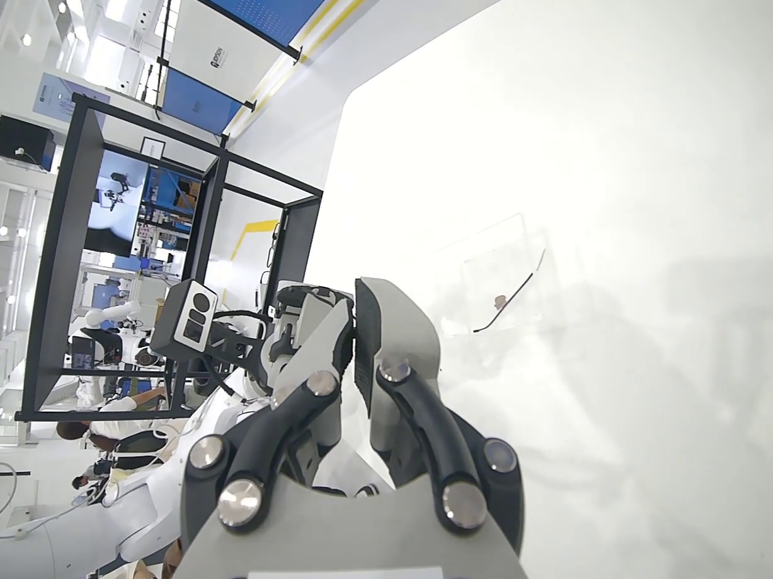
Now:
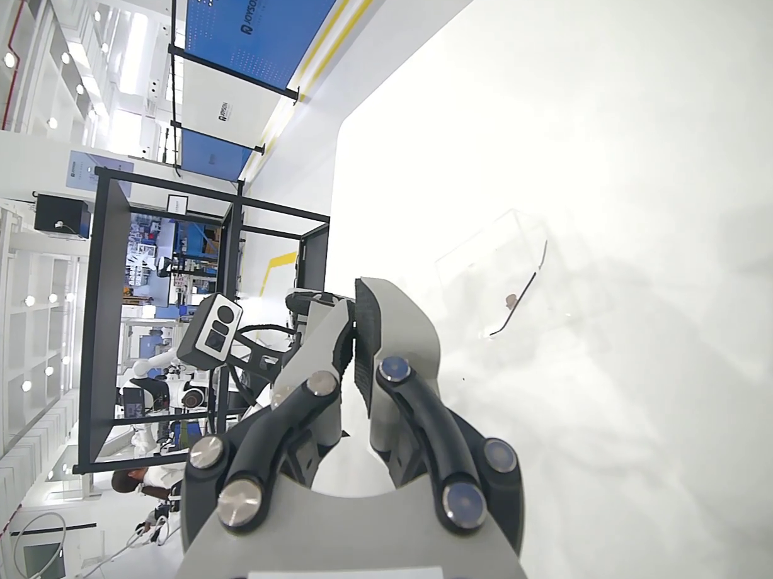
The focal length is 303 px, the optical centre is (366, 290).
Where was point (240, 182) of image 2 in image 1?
[224, 137]
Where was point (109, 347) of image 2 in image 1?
[65, 294]
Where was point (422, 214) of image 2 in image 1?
[422, 204]
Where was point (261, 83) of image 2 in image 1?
[262, 35]
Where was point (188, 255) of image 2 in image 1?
[158, 206]
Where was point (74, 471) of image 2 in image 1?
[16, 417]
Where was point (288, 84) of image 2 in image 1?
[291, 42]
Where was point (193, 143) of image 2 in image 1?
[179, 86]
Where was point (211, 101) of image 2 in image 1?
[205, 44]
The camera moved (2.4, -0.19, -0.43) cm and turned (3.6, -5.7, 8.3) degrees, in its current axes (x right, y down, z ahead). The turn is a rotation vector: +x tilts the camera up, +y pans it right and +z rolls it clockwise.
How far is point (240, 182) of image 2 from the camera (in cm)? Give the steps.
Same point in image 1: (224, 137)
Lens distortion: too large to triangulate
Depth ≈ 500.6 cm
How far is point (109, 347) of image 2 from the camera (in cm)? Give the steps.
Same point in image 1: (65, 294)
Lens distortion: too large to triangulate
Depth ≈ 85.6 cm
